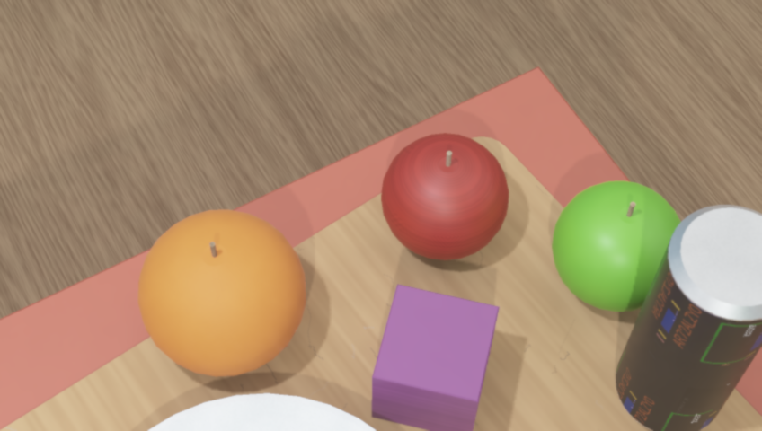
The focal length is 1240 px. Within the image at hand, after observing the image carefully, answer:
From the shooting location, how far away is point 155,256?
0.58m

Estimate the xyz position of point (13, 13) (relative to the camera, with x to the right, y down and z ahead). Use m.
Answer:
(-0.473, -0.260, 1.604)

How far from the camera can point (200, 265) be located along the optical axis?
562 millimetres

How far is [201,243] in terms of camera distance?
0.57 meters

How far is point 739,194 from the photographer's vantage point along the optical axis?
4.833ft

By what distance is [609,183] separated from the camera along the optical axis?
612 mm

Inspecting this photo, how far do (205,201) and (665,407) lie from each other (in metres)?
0.96

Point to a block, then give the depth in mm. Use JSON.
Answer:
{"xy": [432, 360], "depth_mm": 565}

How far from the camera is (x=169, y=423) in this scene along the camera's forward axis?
0.58 metres

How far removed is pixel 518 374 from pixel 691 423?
3.38 inches

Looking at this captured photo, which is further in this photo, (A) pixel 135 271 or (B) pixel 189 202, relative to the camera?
(B) pixel 189 202

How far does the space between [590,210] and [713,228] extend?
0.332 feet

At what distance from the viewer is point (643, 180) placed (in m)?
1.48

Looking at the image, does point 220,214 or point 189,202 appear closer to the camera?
point 220,214

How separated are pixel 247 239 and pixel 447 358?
0.11 m

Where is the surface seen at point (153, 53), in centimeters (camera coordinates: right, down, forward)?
(-28.8, -20.5, 157.3)

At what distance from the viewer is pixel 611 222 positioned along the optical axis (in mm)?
592

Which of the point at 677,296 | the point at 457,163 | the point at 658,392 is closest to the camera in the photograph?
the point at 677,296
